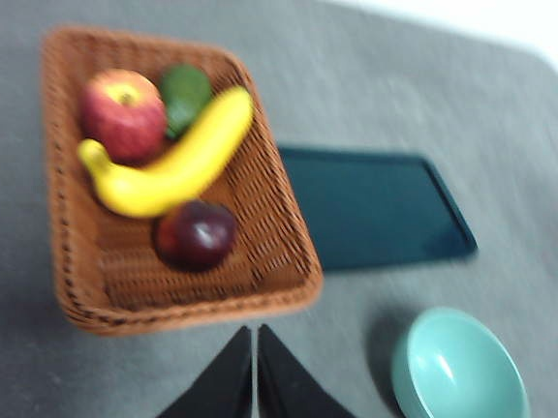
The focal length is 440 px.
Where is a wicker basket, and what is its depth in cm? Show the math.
Position in the image: (272, 281)
Edge pixels: (48, 184), (282, 167)
Apparent size = sqrt((282 - 48)^2 + (184 - 167)^2) = 235 px
Real size: about 19.6 cm
Depth = focal length * real size / apparent size = 440 * 19.6 / 235 = 36.7 cm
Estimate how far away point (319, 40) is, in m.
0.672
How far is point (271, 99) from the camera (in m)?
0.553
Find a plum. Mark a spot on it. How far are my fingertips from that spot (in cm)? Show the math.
Where the fingertips would meet: pixel (258, 338), depth: about 12.3 cm
Plum: pixel (195, 235), depth: about 32.7 cm
Forward = object depth - fingertip depth = 32.7 - 12.3 = 20.4 cm
Right of the fingertips: about -4.6 cm
Down from the fingertips: about -2.7 cm
Distance = sqrt(forward^2 + right^2 + down^2) = sqrt(20.4^2 + (-4.6)^2 + (-2.7)^2) = 21.1 cm
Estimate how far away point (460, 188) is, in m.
0.607
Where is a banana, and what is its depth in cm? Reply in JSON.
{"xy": [171, 163], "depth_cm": 37.5}
